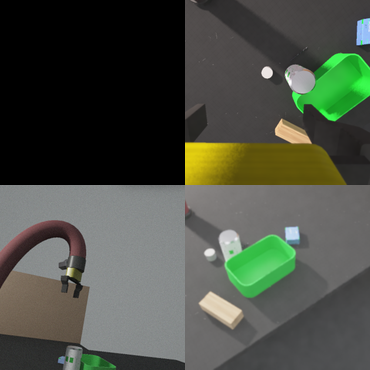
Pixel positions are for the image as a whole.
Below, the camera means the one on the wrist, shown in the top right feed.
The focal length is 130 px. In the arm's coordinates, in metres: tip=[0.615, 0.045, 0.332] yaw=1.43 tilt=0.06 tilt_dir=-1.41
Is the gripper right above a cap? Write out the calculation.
Cap: at (267, 72)
Where the gripper would land: (266, 71)
Offset right in the image ≈ 0.002 m
Offset up in the image ≈ -0.004 m
Image right, in the arm's axes = (cos(yaw), sin(yaw)) = (cos(1.43), sin(1.43)) = (0.140, 0.990)
Image up, in the arm's axes = (-sin(yaw), cos(yaw)) = (-0.990, 0.140)
Move = offset right × image right + offset up × image up = 0.002 × (0.140, 0.990) + (-0.004) × (-0.990, 0.140) = (0.004, 0.001) m
Target = tip + move = (0.615, 0.045) + (0.004, 0.001) = (0.619, 0.046) m
Length of the move = √(0.004² + 0.001²) = 0.004 m
Lined up (within 0.02 m)? 0.004 < 0.02, so yes
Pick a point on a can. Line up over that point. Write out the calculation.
Can: at (300, 79)
Where the gripper would land: (266, 71)
Offset right in the image ≈ 0.087 m
Offset up in the image ≈ -0.007 m
Image right, in the arm's axes = (cos(yaw), sin(yaw)) = (cos(1.43), sin(1.43)) = (0.140, 0.990)
Image up, in the arm's axes = (-sin(yaw), cos(yaw)) = (-0.990, 0.140)
Move = offset right × image right + offset up × image up = 0.087 × (0.140, 0.990) + (-0.007) × (-0.990, 0.140) = (0.019, 0.085) m
Target = tip + move = (0.615, 0.045) + (0.019, 0.085) = (0.634, 0.130) m
Length of the move = √(0.019² + 0.085²) = 0.087 m
Already lined up (within 0.02 m)? 0.087 ≥ 0.02, so no
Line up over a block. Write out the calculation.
Block: at (291, 133)
Where the gripper would land: (266, 71)
Offset right in the image ≈ 0.090 m
Offset up in the image ≈ -0.219 m
Image right, in the arm's axes = (cos(yaw), sin(yaw)) = (cos(1.43), sin(1.43)) = (0.140, 0.990)
Image up, in the arm's axes = (-sin(yaw), cos(yaw)) = (-0.990, 0.140)
Move = offset right × image right + offset up × image up = 0.090 × (0.140, 0.990) + (-0.219) × (-0.990, 0.140) = (0.229, 0.058) m
Target = tip + move = (0.615, 0.045) + (0.229, 0.058) = (0.844, 0.103) m
Length of the move = √(0.229² + 0.058²) = 0.236 m
Already lined up (within 0.02 m)? 0.236 ≥ 0.02, so no
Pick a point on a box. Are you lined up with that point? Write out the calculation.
Box: at (368, 31)
Where the gripper would land: (266, 71)
Offset right in the image ≈ 0.291 m
Offset up in the image ≈ 0.117 m
Image right, in the arm's axes = (cos(yaw), sin(yaw)) = (cos(1.43), sin(1.43)) = (0.140, 0.990)
Image up, in the arm's axes = (-sin(yaw), cos(yaw)) = (-0.990, 0.140)
Move = offset right × image right + offset up × image up = 0.291 × (0.140, 0.990) + 0.117 × (-0.990, 0.140) = (-0.075, 0.304) m
Target = tip + move = (0.615, 0.045) + (-0.075, 0.304) = (0.540, 0.349) m
Length of the move = √((-0.075)² + 0.304²) = 0.313 m
Lined up (within 0.02 m)? 0.313 ≥ 0.02, so no
